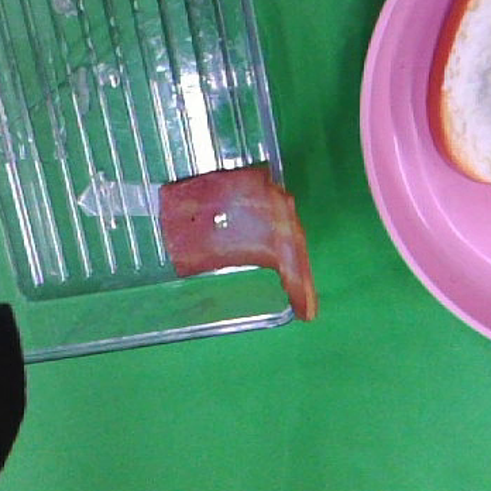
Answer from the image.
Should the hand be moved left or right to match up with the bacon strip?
left

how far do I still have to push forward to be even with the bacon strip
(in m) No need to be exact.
0.17

